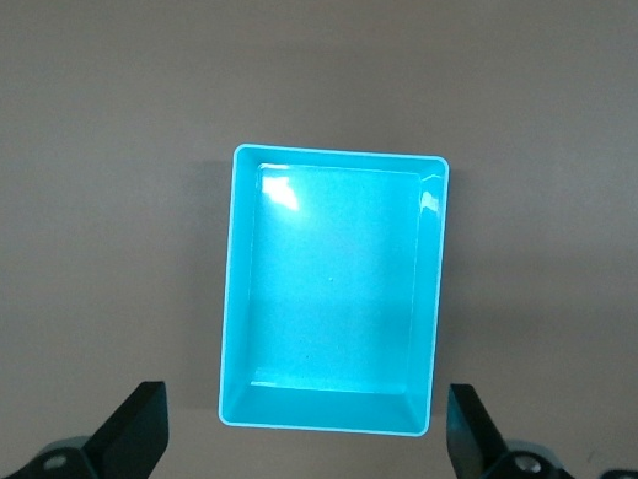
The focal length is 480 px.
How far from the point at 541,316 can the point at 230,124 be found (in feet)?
1.621

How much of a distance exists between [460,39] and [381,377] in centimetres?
46.7

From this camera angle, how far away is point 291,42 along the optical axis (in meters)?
0.627

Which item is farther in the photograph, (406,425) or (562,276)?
(562,276)

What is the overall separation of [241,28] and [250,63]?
0.153ft

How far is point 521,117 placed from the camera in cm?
62.6

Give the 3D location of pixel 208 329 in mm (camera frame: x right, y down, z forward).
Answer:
(-149, 122, 649)

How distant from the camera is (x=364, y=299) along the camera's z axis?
25.30 inches

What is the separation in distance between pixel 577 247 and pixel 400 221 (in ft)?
0.806

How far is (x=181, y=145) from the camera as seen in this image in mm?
636

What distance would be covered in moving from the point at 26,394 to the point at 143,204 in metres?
0.304

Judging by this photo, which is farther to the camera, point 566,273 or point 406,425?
point 566,273

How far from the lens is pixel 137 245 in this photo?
644mm

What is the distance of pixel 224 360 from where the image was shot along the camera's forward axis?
551 millimetres

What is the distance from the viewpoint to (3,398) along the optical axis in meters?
0.659

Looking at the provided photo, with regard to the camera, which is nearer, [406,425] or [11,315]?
[406,425]

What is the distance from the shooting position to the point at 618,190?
62.9 cm

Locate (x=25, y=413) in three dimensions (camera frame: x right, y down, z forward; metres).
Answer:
(-0.398, 0.236, 0.659)

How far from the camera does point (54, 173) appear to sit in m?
0.641

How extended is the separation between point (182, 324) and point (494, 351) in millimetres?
425

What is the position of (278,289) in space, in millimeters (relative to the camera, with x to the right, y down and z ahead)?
(-54, 67, 644)
